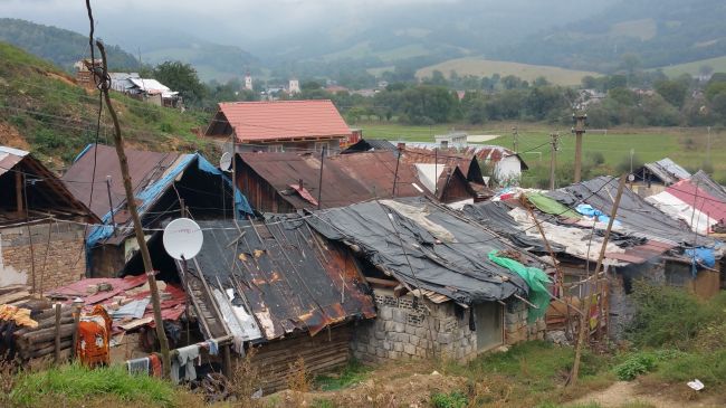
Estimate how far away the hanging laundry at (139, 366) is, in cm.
1151.6
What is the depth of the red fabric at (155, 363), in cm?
1182.8
